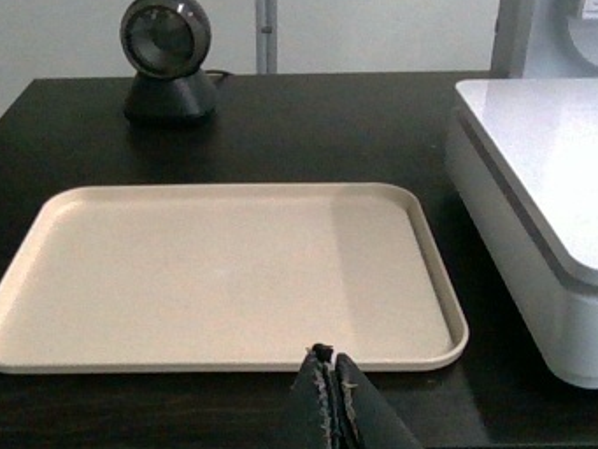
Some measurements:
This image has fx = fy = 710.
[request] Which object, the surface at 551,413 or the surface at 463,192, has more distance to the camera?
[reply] the surface at 463,192
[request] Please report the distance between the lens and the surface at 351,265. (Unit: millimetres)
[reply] about 506 millimetres
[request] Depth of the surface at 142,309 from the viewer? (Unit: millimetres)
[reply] about 466 millimetres
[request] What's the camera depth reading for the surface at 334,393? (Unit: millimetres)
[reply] about 89 millimetres
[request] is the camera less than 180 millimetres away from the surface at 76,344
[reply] nope
